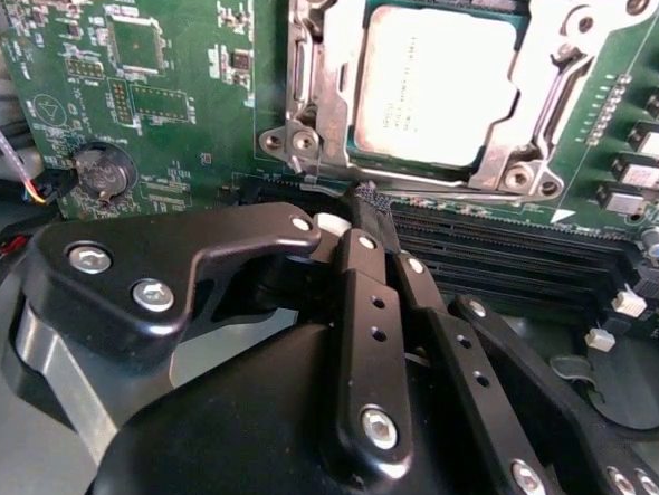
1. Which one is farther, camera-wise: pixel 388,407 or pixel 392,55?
pixel 392,55
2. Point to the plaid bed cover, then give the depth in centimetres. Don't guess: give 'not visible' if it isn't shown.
not visible
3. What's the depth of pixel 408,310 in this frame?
11 centimeters
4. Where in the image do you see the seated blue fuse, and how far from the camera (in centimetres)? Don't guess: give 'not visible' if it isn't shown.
not visible
